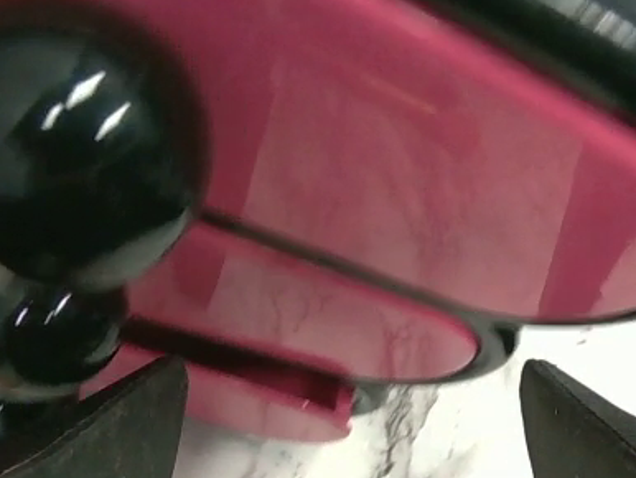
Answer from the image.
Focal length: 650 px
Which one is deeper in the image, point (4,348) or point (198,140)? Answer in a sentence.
Depth comparison of point (198,140) and point (4,348): the farther is point (4,348).
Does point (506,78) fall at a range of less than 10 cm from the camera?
yes
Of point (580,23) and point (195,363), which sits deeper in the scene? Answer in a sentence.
Between point (195,363) and point (580,23), the one that lies farther from the camera is point (195,363).
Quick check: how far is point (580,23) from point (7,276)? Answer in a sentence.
Point (7,276) lies at a distance from point (580,23) of about 6.6 cm.
